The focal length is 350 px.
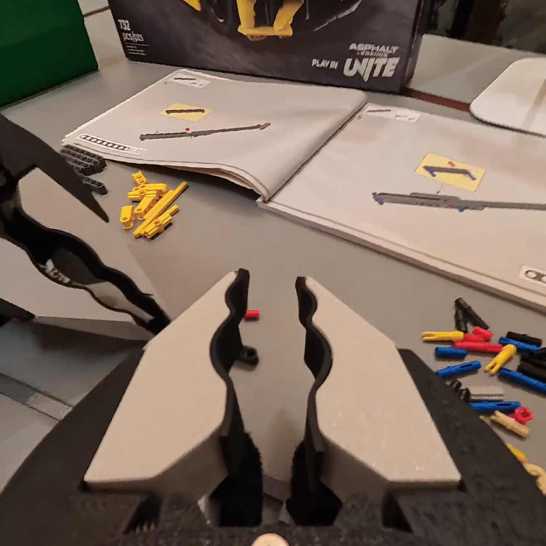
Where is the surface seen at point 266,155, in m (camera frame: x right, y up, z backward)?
(-0.006, 0.095, -0.306)

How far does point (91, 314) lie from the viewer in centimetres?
17.9

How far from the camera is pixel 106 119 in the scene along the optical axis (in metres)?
0.417

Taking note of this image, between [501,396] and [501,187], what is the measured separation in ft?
0.591

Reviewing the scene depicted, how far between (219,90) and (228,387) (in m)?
0.438

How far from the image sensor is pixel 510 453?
63 millimetres

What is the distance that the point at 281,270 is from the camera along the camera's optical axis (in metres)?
0.243

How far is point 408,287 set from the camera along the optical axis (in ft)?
0.734

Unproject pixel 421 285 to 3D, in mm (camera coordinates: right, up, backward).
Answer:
(95, -10, -224)

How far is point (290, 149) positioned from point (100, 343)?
0.215m

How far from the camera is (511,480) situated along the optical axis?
0.191 ft

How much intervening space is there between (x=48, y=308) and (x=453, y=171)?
0.303 metres

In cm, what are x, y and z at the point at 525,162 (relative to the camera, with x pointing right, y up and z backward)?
(20.6, 8.7, -29.8)

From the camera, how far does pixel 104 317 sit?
0.183 m

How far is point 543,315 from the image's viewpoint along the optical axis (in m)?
0.202

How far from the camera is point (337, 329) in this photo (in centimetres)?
10.1
